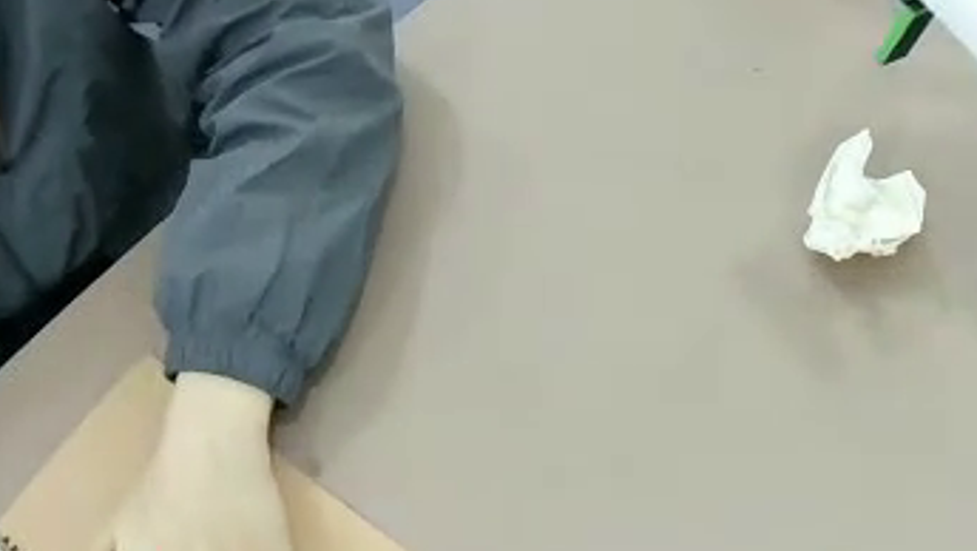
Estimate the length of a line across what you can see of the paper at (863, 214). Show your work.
Actual size ≈ 5.9 cm
Opposite edges: (821, 172), (898, 249)
Size in pixels = √((898 - 821)² + (249 - 172)²) = 109 px
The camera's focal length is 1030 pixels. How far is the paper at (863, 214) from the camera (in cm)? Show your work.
Distance from the camera = focal length · actual size / size in pixels = 1030 · 5.9 / 109 = 55.8 cm
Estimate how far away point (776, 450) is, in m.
0.501
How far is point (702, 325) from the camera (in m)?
0.539
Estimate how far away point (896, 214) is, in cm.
53.9
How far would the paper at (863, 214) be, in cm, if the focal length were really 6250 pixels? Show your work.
Distance from the camera = focal length · actual size / size in pixels = 6250 · 5.9 / 109 = 338.3 cm
